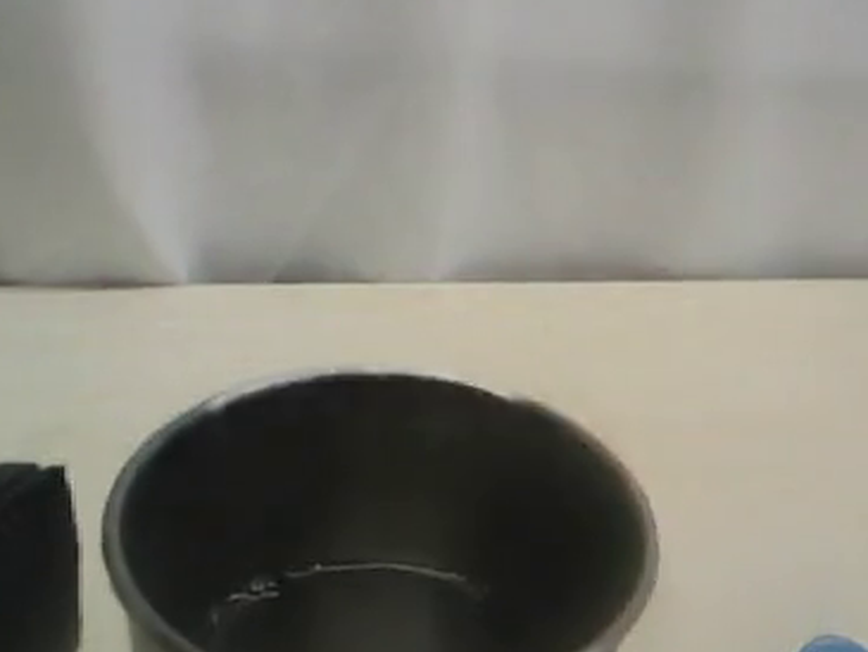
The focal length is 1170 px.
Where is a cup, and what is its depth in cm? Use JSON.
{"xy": [381, 577], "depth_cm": 24.7}
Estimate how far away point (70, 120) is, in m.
0.524
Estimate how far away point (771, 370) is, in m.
0.581
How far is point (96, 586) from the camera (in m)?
0.382
